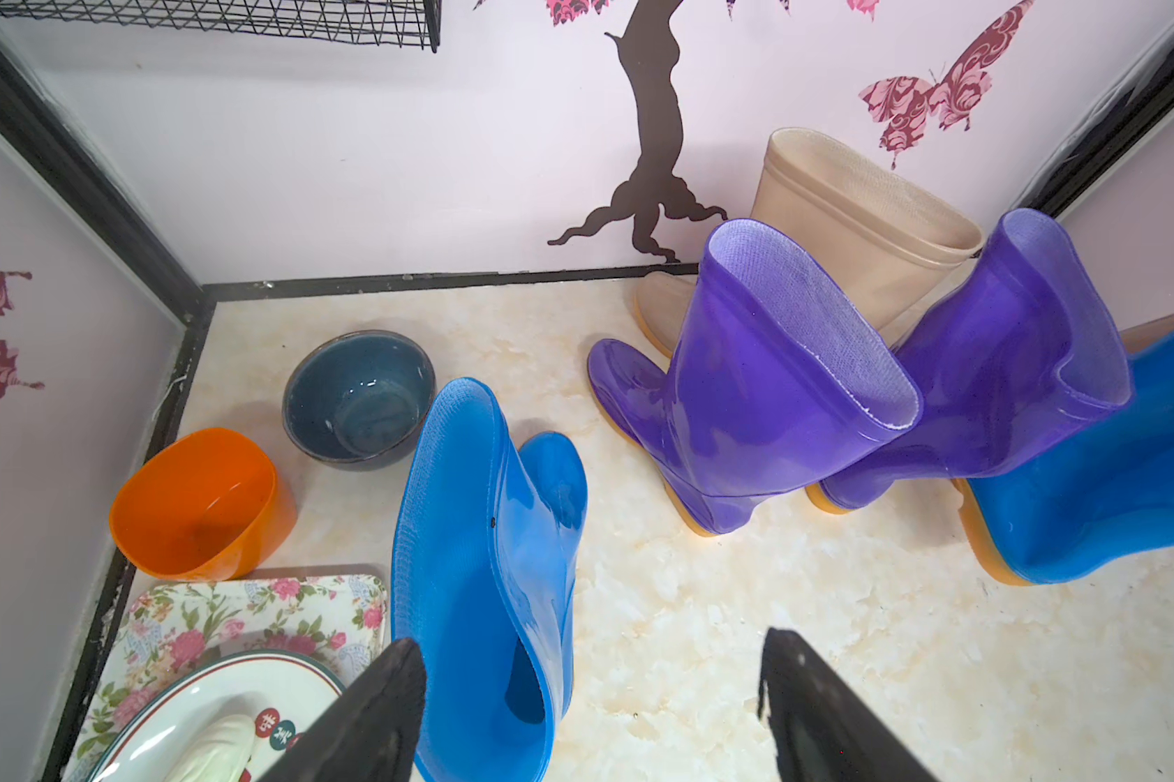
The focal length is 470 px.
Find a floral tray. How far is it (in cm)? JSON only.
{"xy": [319, 617], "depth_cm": 41.6}
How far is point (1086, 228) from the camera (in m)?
0.673
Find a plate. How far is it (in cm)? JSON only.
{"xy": [277, 687], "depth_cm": 37.7}
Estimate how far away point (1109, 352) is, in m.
0.289
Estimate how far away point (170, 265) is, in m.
0.547
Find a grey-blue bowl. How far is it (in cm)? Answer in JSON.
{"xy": [361, 391], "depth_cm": 50.5}
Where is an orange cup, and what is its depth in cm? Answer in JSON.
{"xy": [202, 515], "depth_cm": 44.4}
